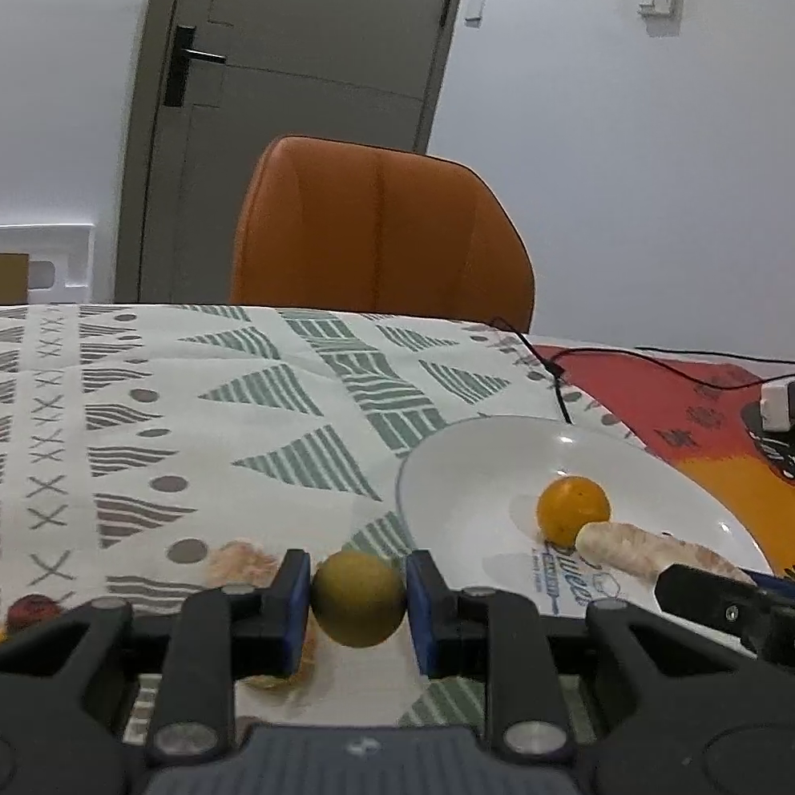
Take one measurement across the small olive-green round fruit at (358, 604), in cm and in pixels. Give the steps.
True span: about 2.3 cm
Edge pixels: (358, 550), (358, 648)
Span in the image = 648 - 550 = 98 px
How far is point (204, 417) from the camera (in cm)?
35.3
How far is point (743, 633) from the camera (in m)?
0.148
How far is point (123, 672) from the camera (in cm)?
8.4
